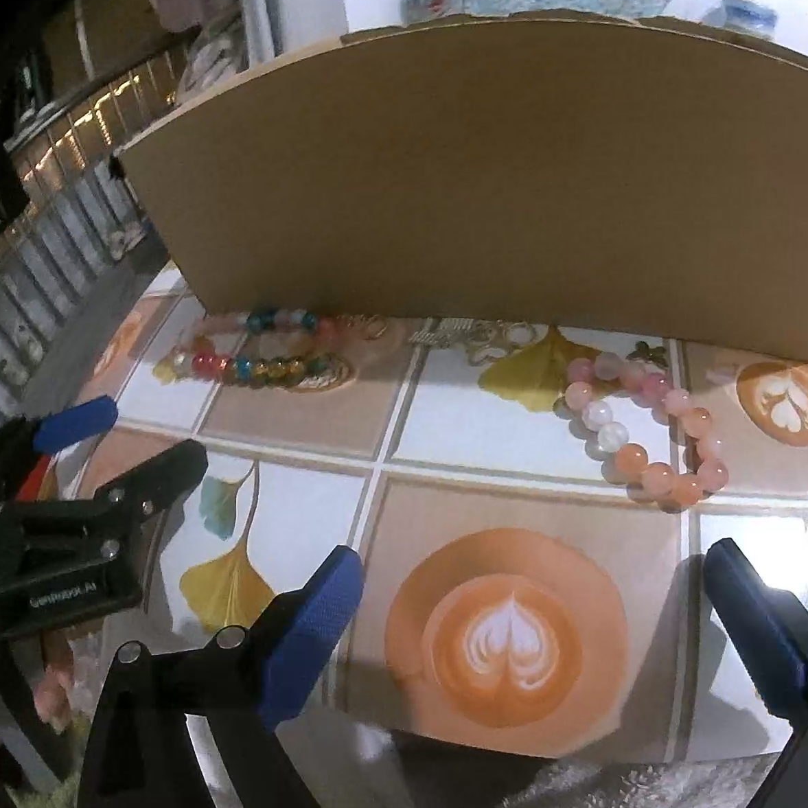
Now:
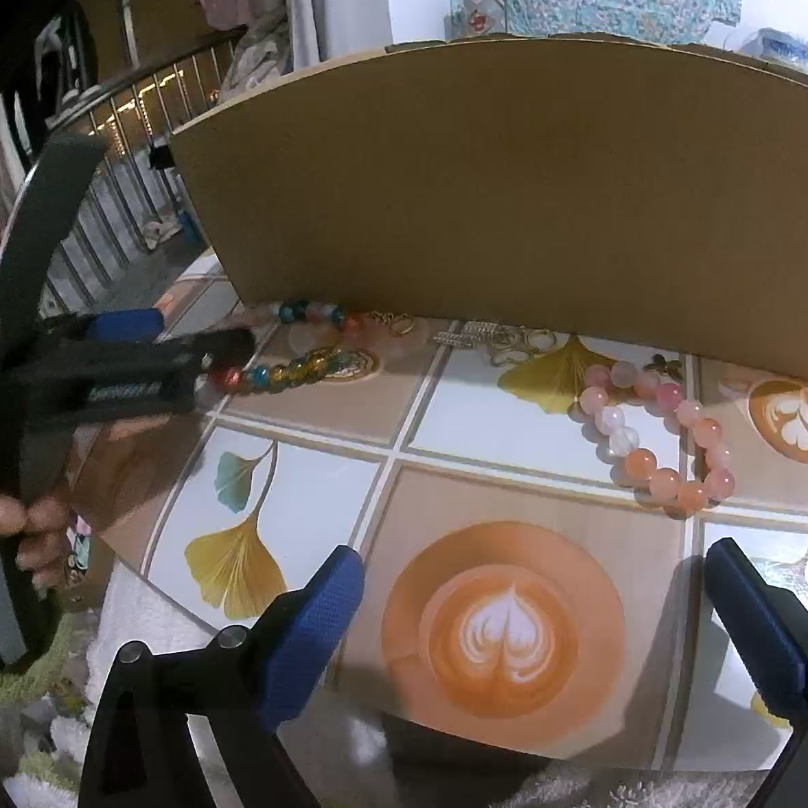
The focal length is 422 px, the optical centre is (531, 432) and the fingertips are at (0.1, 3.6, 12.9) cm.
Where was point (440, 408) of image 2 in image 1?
[421, 414]
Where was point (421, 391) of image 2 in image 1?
[400, 397]
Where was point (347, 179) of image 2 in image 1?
[305, 178]
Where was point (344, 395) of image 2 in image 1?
[322, 406]
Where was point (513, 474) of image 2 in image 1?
[503, 478]
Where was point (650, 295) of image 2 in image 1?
[633, 282]
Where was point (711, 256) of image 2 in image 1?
[698, 240]
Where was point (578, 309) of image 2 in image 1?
[557, 300]
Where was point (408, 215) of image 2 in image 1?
[372, 212]
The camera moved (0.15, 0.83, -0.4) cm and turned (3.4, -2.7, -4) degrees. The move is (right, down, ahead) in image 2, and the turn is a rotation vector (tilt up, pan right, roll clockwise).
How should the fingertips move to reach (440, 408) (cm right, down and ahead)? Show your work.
Same point in image 1: (421, 414)
Lens distortion: small
With the camera's turn undone = (421, 414) rotated by (-3.4, 2.7, 4) degrees = (443, 432)
Shift in y = 432 - 408 = 24 px
Pixels from centre = 432 - 432 = 0 px
Depth = (focal length · move down - pixels from centre · move ahead) / shift = (422 · 0.83 - 0 · (-0.4)) / 24 = (350.26 - 0) / 24 = 350.26 / 24 = 14.6 cm
Right of the camera = (x - centre x) · depth / focal length = (440 - 531) · 14.6 / 422 = -3.1 cm
Down from the camera = (y - centre y) · depth / focal length = (408 - 432) · 14.6 / 422 = -0.8 cm
From the fingertips = (right, down, depth) - fingertips = (-3.1, -0.8, 14.6) - (0.1, 3.6, 12.9) = (-3.2, -4.4, 1.7) cm
Between the fingers? no
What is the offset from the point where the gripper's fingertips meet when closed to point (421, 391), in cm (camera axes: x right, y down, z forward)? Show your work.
Same point in image 1: (400, 397)
Lens distortion: small
With the camera's turn undone = (400, 397) rotated by (-3.4, 2.7, 4) degrees = (424, 414)
Shift in y = 414 - 391 = 23 px
Pixels from centre = 414 - 432 = -18 px
Depth = (focal length · move down - pixels from centre · move ahead) / shift = (422 · 0.83 - (-18) · (-0.4)) / 23 = (350.26 - 7.2) / 23 = 343.06 / 23 = 14.9 cm
Right of the camera = (x - centre x) · depth / focal length = (421 - 531) · 14.9 / 422 = -3.9 cm
Down from the camera = (y - centre y) · depth / focal length = (391 - 432) · 14.9 / 422 = -1.4 cm
From the fingertips = (right, down, depth) - fingertips = (-3.9, -1.4, 14.9) - (0.1, 3.6, 12.9) = (-4.0, -5.0, 2.0) cm
Between the fingers? no
